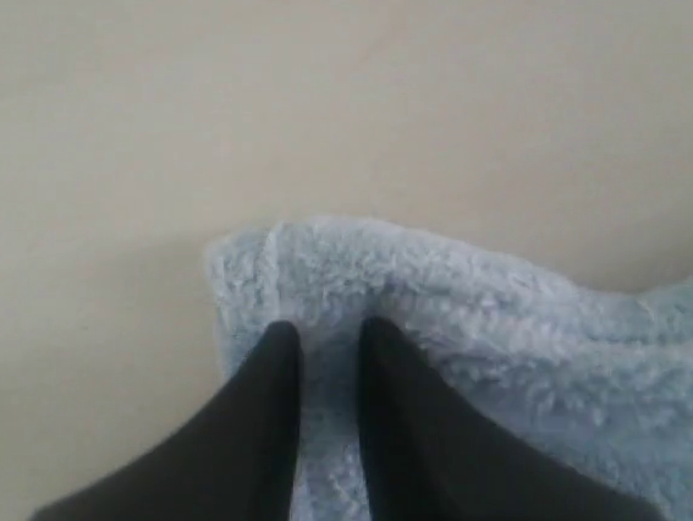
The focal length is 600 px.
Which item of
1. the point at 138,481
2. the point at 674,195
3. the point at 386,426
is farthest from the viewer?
the point at 674,195

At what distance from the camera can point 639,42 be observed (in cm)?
12.5

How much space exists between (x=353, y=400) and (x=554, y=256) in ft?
0.175

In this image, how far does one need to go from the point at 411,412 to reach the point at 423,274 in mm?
50

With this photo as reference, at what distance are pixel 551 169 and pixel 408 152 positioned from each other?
0.102 ft

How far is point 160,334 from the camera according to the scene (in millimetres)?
155

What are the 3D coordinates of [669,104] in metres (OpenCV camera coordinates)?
(0.065, -0.032, 0.124)

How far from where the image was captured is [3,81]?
168mm

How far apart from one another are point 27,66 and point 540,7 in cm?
13.6

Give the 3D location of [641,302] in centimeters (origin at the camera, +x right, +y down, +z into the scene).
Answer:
(5.9, 0.8, 12.4)

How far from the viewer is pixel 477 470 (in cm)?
6.7

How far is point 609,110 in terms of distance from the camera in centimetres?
12.7

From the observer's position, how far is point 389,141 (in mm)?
139

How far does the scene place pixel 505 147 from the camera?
0.434ft

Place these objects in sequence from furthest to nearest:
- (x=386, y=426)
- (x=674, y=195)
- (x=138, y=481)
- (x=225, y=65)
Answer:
1. (x=225, y=65)
2. (x=674, y=195)
3. (x=386, y=426)
4. (x=138, y=481)

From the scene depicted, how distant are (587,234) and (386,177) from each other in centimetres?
4.5

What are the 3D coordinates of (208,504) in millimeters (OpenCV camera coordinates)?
(-13, 23, 57)

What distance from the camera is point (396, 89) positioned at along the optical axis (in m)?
0.138

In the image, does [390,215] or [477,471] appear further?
[390,215]

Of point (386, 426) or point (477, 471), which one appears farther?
point (386, 426)

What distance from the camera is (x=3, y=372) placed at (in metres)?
0.168

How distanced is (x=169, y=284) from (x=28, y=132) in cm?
6.1
